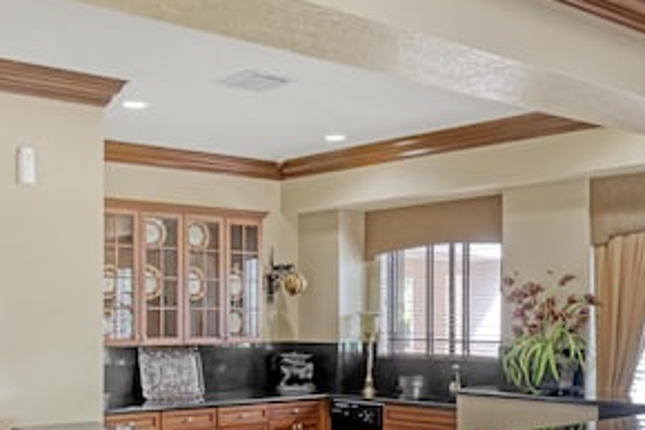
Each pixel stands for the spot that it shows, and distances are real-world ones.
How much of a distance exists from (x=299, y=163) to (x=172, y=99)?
2.27m

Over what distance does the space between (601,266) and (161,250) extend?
3049 mm

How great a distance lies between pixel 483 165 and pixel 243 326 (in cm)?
231

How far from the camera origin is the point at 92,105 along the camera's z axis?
4.88 m

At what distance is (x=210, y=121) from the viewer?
589cm

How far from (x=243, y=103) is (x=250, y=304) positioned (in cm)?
241

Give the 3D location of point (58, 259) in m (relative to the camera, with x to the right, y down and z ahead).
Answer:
(-1.39, 0.23, 4.70)

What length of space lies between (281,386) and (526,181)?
106 inches

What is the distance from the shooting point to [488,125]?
6.14m

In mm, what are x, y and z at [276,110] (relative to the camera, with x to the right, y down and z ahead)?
(-282, -624, 5572)

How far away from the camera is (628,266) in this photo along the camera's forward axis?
5.74 metres

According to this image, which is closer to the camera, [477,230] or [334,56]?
[334,56]

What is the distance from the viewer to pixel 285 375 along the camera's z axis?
24.5 feet

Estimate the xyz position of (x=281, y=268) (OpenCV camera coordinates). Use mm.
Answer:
(-346, 444, 7561)

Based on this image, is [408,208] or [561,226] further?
[408,208]

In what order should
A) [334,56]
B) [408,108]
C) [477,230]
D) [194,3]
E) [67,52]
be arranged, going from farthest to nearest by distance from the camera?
[477,230], [408,108], [67,52], [334,56], [194,3]

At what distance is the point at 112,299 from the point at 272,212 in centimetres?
172

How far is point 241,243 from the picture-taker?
24.1 ft

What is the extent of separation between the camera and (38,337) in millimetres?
4578

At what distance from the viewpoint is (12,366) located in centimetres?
446

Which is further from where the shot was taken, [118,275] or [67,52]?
[118,275]

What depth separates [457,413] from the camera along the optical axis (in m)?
6.08

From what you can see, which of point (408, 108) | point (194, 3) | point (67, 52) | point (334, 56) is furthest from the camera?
point (408, 108)
